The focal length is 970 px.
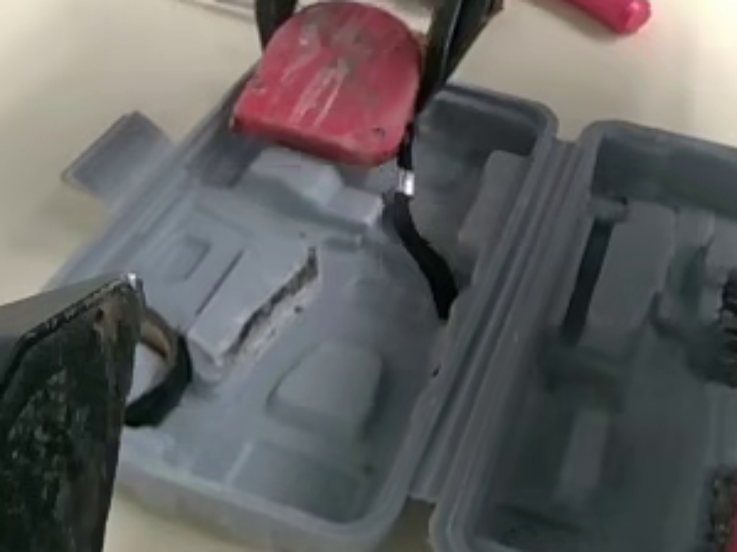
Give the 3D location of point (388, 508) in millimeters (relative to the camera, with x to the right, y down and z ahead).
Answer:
(5, 56, 236)

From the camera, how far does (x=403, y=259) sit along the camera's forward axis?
0.997 feet

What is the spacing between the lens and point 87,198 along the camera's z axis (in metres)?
0.337

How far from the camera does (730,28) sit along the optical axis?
437 millimetres

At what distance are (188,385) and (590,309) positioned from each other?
0.390ft

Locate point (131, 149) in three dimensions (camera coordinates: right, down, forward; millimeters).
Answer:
(-80, -43, 330)

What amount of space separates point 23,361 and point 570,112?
13.23 inches

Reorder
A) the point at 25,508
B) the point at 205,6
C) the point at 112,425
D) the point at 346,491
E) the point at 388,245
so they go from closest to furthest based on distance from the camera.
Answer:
1. the point at 25,508
2. the point at 112,425
3. the point at 346,491
4. the point at 388,245
5. the point at 205,6

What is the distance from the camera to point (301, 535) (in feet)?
0.772

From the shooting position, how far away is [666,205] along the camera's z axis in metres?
0.327

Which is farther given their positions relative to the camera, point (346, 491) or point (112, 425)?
point (346, 491)

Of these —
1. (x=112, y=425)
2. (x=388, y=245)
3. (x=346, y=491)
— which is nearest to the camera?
(x=112, y=425)

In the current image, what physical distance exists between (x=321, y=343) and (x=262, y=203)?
0.208ft

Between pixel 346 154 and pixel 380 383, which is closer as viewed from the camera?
pixel 380 383

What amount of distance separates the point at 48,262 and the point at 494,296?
14.4 cm

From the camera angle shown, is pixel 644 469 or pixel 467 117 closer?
pixel 644 469

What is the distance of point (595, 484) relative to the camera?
0.248 metres

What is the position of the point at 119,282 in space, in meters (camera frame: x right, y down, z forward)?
(-0.025, 0.001, 0.097)

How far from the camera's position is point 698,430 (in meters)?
0.262

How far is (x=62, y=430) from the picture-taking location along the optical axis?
0.261 feet

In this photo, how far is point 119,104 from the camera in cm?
37.9

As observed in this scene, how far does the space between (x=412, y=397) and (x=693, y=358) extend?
8.4cm

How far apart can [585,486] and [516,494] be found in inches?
0.74
